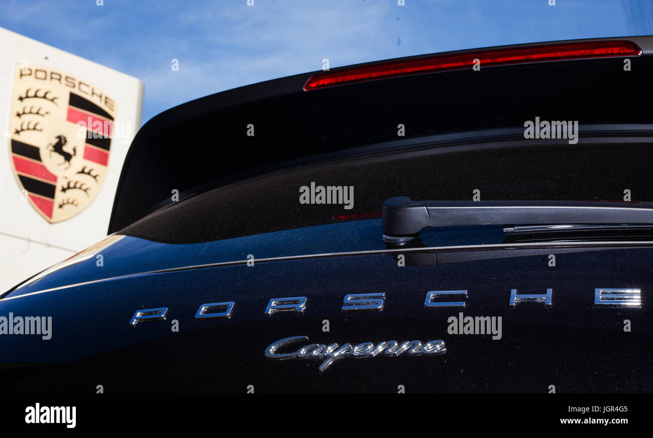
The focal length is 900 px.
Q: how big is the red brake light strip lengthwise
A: 41.5 cm
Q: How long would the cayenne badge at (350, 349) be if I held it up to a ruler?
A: 16.0 cm
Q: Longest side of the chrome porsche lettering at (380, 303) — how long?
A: 46.1 cm
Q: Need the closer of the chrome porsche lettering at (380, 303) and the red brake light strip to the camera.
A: the chrome porsche lettering
